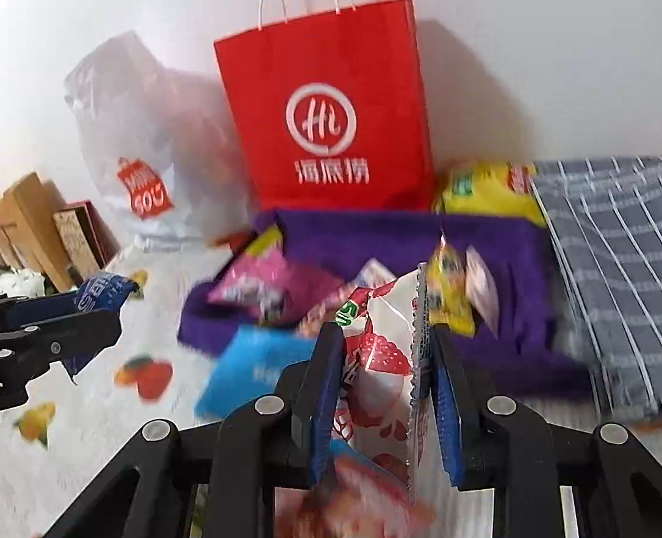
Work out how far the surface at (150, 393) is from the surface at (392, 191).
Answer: 345 mm
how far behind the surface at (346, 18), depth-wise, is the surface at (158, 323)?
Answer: 111 mm
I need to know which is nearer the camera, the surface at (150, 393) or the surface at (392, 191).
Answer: the surface at (150, 393)
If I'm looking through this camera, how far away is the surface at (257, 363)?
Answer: 263 mm
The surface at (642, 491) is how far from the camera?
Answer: 44 mm
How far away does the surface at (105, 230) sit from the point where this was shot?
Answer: 838 mm
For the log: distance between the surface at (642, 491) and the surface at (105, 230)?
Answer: 1028 mm
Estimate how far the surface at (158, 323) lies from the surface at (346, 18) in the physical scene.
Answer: 392 mm
